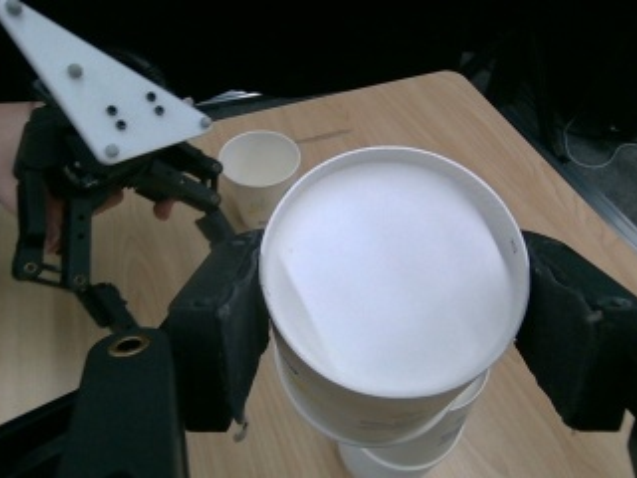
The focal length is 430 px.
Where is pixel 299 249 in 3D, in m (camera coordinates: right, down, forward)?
(-0.003, 0.002, 0.084)

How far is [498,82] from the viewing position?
1453mm

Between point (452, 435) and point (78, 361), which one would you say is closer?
point (452, 435)

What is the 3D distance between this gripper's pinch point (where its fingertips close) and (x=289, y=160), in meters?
0.306

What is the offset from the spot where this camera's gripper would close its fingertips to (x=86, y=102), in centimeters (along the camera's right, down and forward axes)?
(-12.7, -7.1, 10.1)

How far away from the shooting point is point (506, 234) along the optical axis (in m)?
0.083

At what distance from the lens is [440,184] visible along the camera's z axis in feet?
0.291

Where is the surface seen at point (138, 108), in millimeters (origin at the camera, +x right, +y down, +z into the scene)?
(-92, -67, 228)

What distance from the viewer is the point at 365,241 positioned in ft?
0.277

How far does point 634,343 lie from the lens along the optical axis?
6.2 centimetres

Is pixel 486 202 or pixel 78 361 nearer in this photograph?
pixel 486 202

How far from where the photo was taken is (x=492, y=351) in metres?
0.073

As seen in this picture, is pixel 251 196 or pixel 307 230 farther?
pixel 251 196

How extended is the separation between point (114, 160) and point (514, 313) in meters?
0.207

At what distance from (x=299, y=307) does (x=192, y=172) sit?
0.246 meters

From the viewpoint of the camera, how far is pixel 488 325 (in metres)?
0.076

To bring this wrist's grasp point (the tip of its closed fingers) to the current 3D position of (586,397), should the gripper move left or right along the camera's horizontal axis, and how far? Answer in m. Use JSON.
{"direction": "right", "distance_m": 0.025}

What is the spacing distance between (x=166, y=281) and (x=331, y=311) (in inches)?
14.21

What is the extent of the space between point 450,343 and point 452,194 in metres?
0.031

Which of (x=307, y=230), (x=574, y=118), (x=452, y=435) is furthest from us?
(x=574, y=118)

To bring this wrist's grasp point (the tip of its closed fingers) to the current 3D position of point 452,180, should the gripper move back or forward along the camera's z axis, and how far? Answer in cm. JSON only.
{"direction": "back", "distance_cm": 2.3}

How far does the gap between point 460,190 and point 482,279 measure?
0.020 meters

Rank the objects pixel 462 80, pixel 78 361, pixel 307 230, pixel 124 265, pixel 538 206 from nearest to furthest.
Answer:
1. pixel 307 230
2. pixel 78 361
3. pixel 124 265
4. pixel 538 206
5. pixel 462 80

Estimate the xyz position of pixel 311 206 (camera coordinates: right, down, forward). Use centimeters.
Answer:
(-0.1, -0.7, 8.8)

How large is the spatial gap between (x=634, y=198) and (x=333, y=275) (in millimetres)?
1648

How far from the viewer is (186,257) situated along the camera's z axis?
1.395 feet

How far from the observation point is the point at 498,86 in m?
1.463
